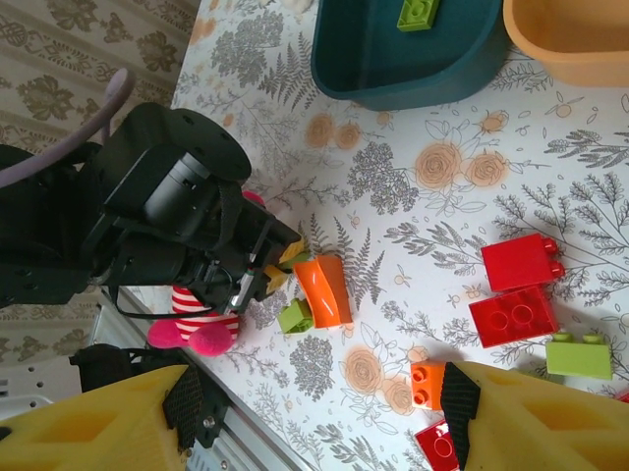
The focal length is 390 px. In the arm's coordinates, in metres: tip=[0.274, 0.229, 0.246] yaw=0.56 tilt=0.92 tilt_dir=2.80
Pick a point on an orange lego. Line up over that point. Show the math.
Orange lego: at (427, 373)
Where the gripper would land: (521, 342)
Error right in the picture: about -0.065 m
Error up in the picture: about -0.022 m
Picture right, in the arm's axes = (cos(yaw), sin(yaw)) = (cos(0.56), sin(0.56)) = (0.847, 0.531)
Picture up, in the arm's axes = (-sin(yaw), cos(yaw)) = (-0.531, 0.847)
Move = error right * picture right + error up * picture up = -0.065 * (0.847, 0.531) + (-0.022) * (-0.531, 0.847) = (-0.043, -0.053) m
New position = tip + move = (0.274, 0.229) + (-0.043, -0.053) = (0.231, 0.176) m
Distance to move = sqrt((-0.043)^2 + (-0.053)^2) = 0.068 m
Lined up before the move (within 0.02 m)? 0.068 >= 0.02, so no
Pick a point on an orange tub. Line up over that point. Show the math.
Orange tub: at (577, 36)
Where the gripper would land: (521, 342)
Error right in the picture: about 0.061 m
Error up in the picture: about 0.211 m
Picture right, in the arm's axes = (cos(yaw), sin(yaw)) = (cos(0.56), sin(0.56)) = (0.847, 0.531)
Picture up, in the arm's axes = (-sin(yaw), cos(yaw)) = (-0.531, 0.847)
Move = error right * picture right + error up * picture up = 0.061 * (0.847, 0.531) + 0.211 * (-0.531, 0.847) = (-0.060, 0.211) m
New position = tip + move = (0.274, 0.229) + (-0.060, 0.211) = (0.214, 0.440) m
Distance to move = sqrt((-0.060)^2 + 0.211^2) = 0.219 m
Lined up before the move (within 0.02 m)? 0.219 >= 0.02, so no
